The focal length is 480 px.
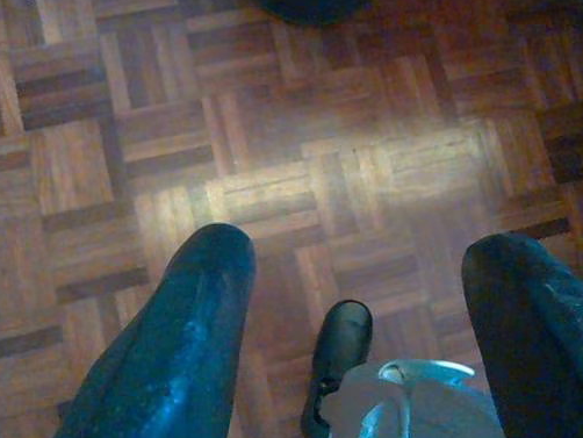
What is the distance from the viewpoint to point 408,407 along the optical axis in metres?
0.284

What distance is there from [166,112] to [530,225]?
573mm

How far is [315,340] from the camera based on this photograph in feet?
2.163

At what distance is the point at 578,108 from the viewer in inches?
28.40

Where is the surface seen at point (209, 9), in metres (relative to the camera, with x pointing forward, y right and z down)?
(0.728, -0.125, -0.319)

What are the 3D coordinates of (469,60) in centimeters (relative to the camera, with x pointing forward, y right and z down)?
(72.6, 28.1, -25.1)

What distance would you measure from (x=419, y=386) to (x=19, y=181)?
63.3 centimetres

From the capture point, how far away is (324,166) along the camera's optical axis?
69.5cm

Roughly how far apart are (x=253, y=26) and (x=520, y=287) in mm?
724

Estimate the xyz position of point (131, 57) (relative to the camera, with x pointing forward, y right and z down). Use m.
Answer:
(0.716, -0.238, -0.240)

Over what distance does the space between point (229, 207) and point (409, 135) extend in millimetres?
291

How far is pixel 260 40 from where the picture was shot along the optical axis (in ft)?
2.369

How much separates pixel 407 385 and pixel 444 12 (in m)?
0.633

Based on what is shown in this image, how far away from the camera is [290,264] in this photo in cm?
67.3

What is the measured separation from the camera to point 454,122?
0.710 metres

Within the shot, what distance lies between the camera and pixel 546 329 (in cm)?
6.6

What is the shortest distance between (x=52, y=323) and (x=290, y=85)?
1.566 ft

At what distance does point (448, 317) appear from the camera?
0.668 meters
